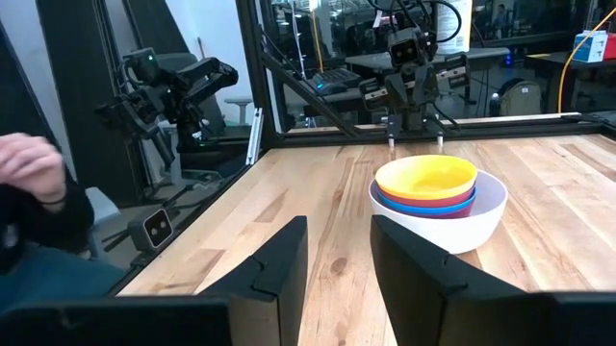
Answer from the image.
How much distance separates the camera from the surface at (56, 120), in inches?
approximately 86.0 in
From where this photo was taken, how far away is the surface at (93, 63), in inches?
approximately 84.0 in
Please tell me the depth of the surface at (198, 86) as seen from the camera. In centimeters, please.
approximately 86.4 cm
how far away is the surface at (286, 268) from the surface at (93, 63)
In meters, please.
approximately 2.672 m
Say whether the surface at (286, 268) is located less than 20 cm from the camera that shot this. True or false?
true
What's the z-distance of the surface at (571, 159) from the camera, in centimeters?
approximately 54.9 cm
